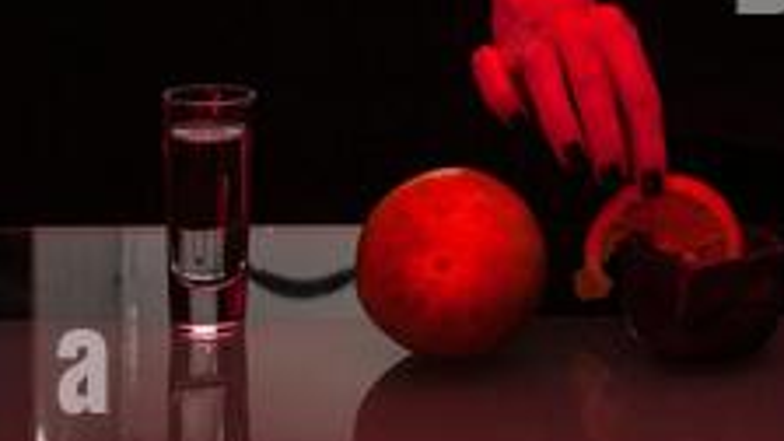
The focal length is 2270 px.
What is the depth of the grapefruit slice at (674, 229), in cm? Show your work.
Edge pixels: (573, 286), (745, 235)
Real size ≈ 8.1 cm
Size in pixels = √((745 - 573)² + (286 - 235)²) = 179 px
Distance = focal length × real size / size in pixels = 2270 × 8.1 / 179 = 102.7 cm
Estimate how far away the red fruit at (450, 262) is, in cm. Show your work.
Edge pixels: (354, 262), (545, 262)
Real size ≈ 8.0 cm
Size in pixels = 545 - 354 = 191 px
Distance = focal length × real size / size in pixels = 2270 × 8.0 / 191 = 95.1 cm
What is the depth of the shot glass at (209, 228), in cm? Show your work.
Edge pixels: (208, 83), (208, 340)
Real size ≈ 11.5 cm
Size in pixels = 340 - 83 = 257 px
Distance = focal length × real size / size in pixels = 2270 × 11.5 / 257 = 101.6 cm
